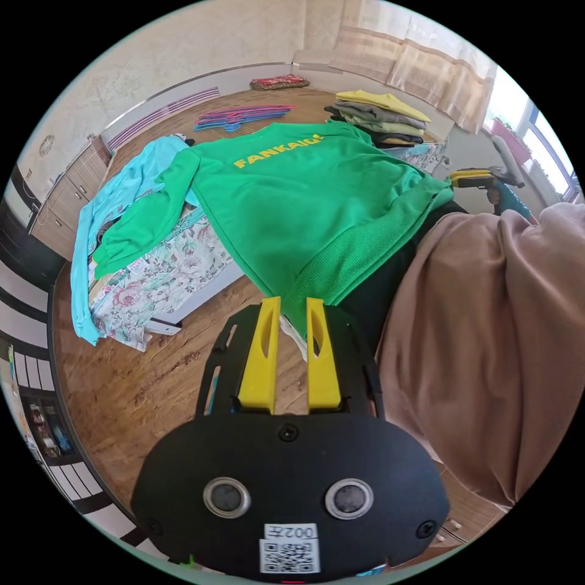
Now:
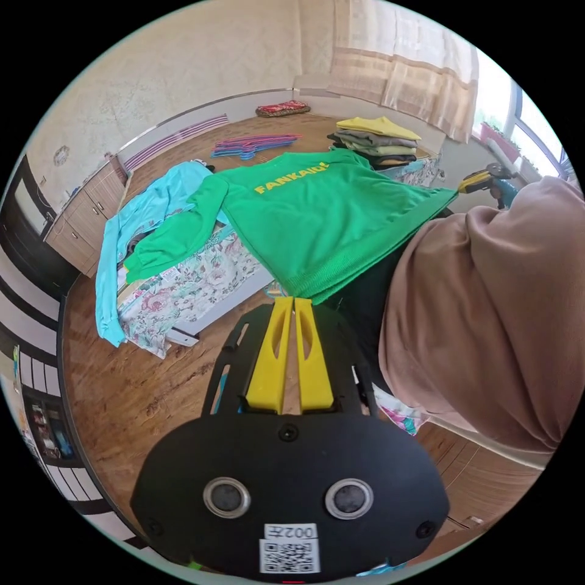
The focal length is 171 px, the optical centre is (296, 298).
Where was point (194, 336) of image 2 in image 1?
[175, 324]
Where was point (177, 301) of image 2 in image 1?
[150, 293]
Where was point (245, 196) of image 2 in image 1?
[221, 171]
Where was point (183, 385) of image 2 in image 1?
[167, 375]
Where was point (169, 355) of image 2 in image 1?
[152, 344]
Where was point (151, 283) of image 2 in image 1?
[119, 277]
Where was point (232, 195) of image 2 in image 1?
[204, 171]
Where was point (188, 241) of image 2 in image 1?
[155, 228]
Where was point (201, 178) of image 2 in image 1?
[174, 154]
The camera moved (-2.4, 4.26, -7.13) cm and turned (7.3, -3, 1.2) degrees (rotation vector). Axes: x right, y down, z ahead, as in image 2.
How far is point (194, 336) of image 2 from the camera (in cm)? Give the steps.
Match in image 1: (175, 324)
Lens distortion: too large to triangulate
Depth by eye: about 88.6 cm
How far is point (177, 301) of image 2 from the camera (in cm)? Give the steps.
Match in image 1: (150, 293)
Lens distortion: too large to triangulate
Depth by eye: about 54.9 cm
